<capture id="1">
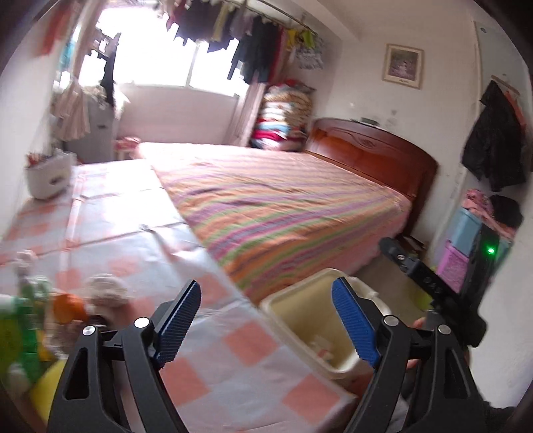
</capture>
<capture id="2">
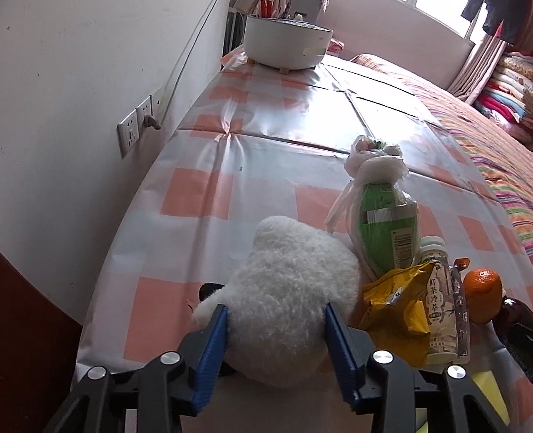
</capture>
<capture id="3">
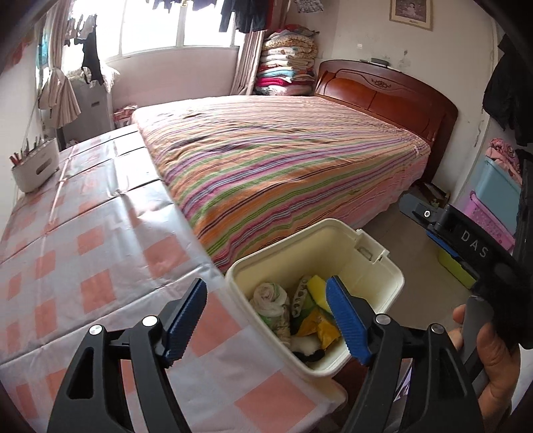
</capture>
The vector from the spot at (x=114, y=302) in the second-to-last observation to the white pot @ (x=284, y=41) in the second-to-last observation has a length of 0.52 m.
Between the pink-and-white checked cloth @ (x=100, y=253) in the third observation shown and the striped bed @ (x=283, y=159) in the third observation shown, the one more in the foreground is the pink-and-white checked cloth.
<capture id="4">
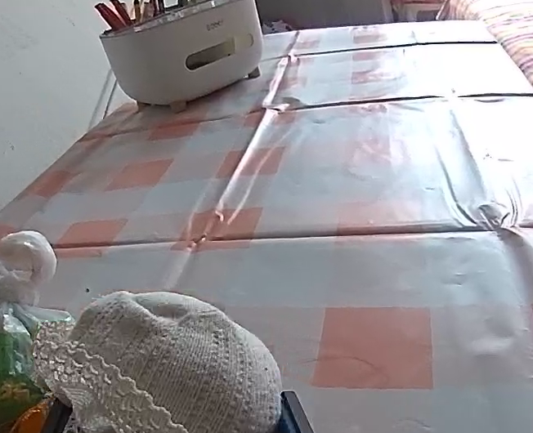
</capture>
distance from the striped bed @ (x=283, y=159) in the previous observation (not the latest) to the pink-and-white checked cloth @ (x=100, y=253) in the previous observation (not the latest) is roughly 0.43 m
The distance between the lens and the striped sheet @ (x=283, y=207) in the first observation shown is 0.65 m.
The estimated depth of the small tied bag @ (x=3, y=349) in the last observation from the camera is 0.22 m.
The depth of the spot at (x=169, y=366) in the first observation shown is 0.18 m.
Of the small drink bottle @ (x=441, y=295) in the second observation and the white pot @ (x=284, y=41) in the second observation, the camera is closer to the small drink bottle.
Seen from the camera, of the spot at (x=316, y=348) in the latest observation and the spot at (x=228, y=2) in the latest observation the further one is the spot at (x=228, y=2) in the latest observation.
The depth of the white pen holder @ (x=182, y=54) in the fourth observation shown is 0.59 m.
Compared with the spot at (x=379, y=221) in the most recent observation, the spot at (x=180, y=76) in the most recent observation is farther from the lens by 0.28 m.
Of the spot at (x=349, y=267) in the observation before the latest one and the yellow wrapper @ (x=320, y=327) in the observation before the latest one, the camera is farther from the spot at (x=349, y=267) in the observation before the latest one.
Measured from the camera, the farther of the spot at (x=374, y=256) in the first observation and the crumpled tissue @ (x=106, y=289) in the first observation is the spot at (x=374, y=256) in the first observation.
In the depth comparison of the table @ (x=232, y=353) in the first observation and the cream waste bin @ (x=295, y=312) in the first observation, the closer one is the table.
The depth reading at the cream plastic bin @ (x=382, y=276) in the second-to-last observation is 0.28 m.
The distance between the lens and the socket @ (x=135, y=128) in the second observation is 0.54 m.
